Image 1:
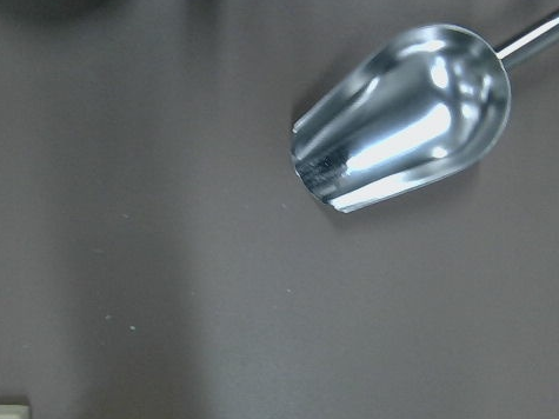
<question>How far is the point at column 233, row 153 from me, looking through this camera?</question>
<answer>It's about 0.390m away.</answer>
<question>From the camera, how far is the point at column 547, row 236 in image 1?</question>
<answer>Roughly 0.397m.</answer>
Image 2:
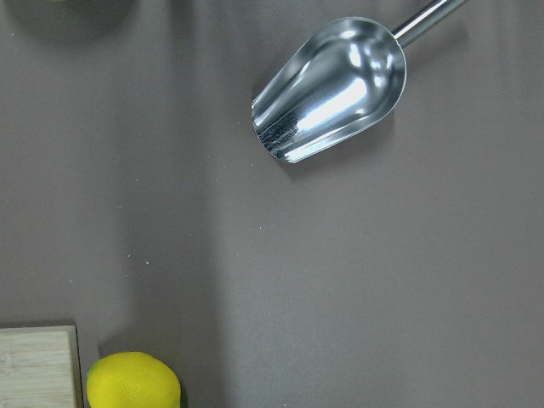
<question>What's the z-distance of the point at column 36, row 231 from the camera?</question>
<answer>Close to 0.391m.</answer>
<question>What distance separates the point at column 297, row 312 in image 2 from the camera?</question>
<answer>It's roughly 0.393m from the lens.</answer>
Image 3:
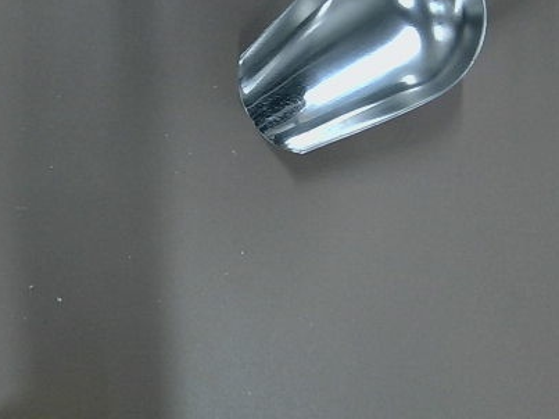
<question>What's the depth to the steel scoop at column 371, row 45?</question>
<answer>Approximately 0.371m.</answer>
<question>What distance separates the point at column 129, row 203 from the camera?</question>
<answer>It's 0.396m away.</answer>
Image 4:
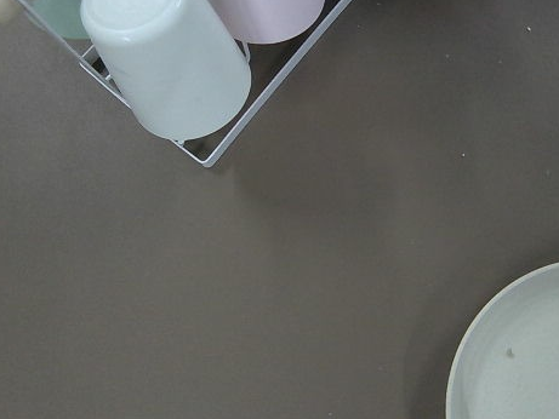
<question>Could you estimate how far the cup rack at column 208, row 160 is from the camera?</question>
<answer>0.414m, roughly.</answer>
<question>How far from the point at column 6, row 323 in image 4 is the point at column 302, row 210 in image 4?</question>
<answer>Around 0.230m, point to point.</answer>
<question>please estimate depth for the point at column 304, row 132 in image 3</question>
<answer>I'd say 0.386m.</answer>
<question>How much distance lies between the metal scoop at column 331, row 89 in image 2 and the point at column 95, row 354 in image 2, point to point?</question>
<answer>approx 0.346m</answer>
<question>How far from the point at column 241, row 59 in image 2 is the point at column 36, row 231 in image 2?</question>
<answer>It comes to 0.266m.</answer>
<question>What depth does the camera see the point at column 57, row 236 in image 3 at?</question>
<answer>Looks like 0.395m.</answer>
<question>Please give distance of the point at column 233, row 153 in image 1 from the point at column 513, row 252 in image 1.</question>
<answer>Somewhere around 0.216m.</answer>
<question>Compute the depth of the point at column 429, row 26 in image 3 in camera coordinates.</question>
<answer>I'd estimate 0.368m.</answer>
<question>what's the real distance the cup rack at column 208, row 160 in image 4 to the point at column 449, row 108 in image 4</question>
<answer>That's roughly 0.181m.</answer>
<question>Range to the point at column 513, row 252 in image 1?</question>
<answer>Looks like 0.397m.</answer>
